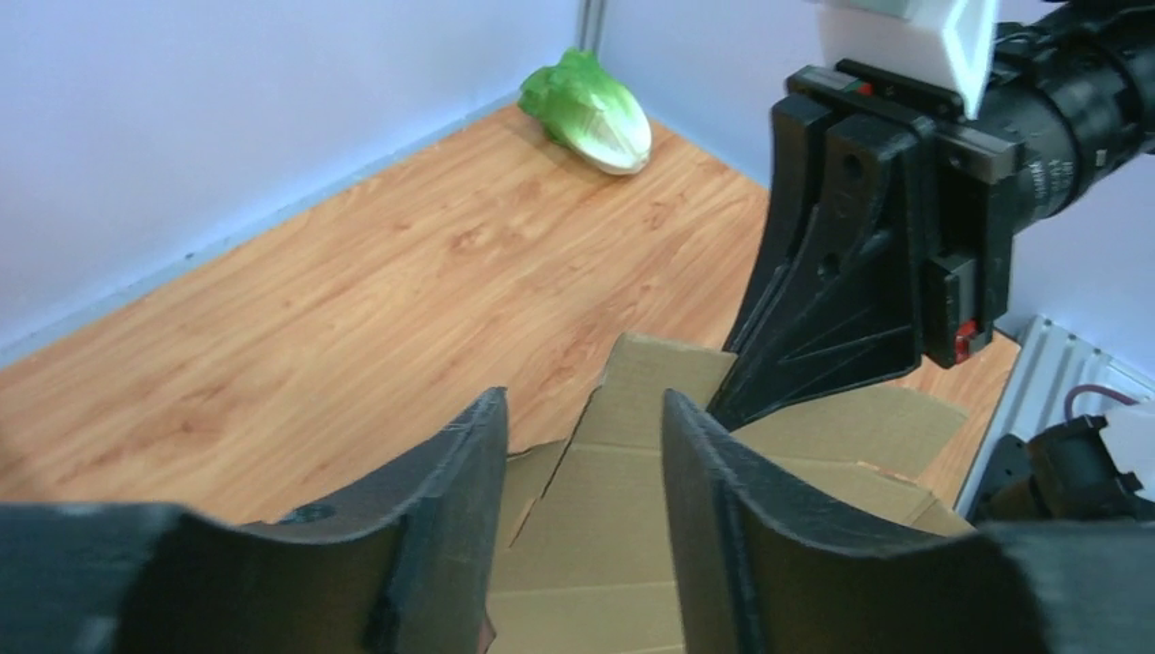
| the paper box z distance from camera (centimetres) | 26.5 |
| the vegetable size along longest axis (centimetres) | 17.0 |
| object width the vegetable (centimetres) | 10.2 |
| the vegetable camera distance (centimetres) | 69.5 |
